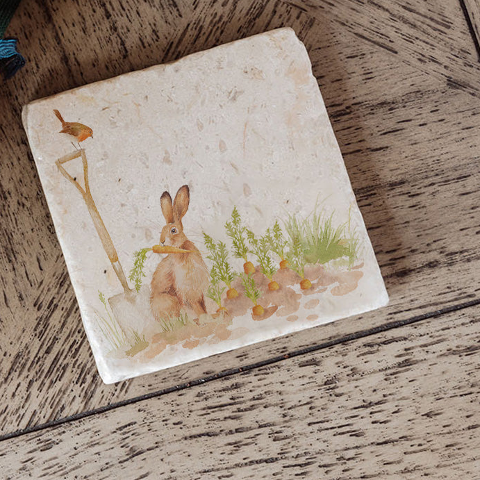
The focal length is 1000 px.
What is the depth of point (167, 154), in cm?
34.9
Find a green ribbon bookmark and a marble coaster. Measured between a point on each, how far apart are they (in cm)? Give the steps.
Green ribbon bookmark: pixel (7, 11), depth ≈ 34.7 cm
Marble coaster: pixel (203, 204), depth ≈ 34.9 cm
Gap in the image plane ≈ 9.5 cm
Depth gap = 34.9 − 34.7 = 0.2 cm
Total distance = √(gap in the image plane² + depth gap²) = √(9.5² + 0.2²) = 9.5 cm
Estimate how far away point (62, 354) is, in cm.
35.2
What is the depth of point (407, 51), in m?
0.362
